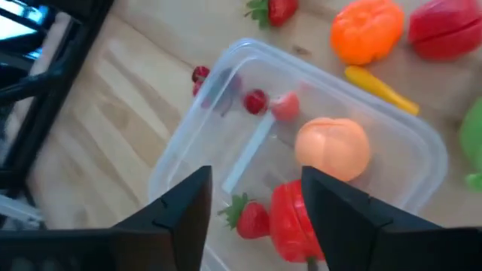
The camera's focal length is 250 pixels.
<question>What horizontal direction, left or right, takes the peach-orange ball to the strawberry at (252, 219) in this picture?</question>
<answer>left</answer>
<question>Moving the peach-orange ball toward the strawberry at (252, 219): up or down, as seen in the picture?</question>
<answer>down</answer>
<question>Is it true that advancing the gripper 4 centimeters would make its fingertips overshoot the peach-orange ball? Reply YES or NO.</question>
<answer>NO</answer>
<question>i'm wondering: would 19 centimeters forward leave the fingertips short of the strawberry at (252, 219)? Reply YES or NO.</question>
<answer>NO</answer>
